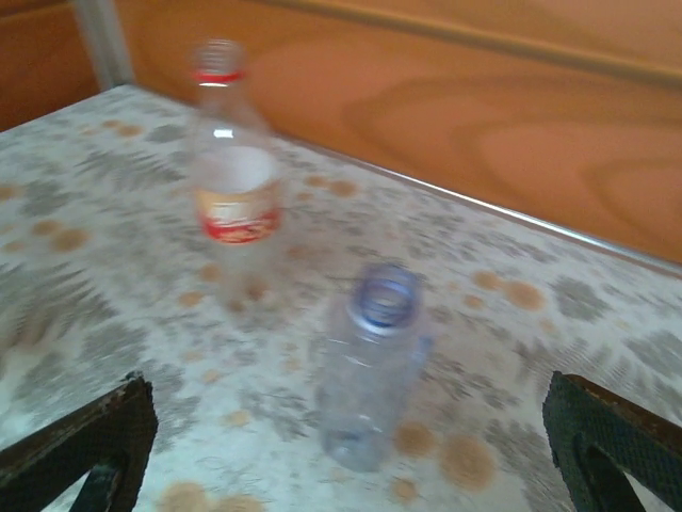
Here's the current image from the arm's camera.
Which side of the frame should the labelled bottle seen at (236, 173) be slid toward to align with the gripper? right
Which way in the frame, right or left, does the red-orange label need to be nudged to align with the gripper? right
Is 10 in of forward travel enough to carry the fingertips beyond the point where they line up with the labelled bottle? yes
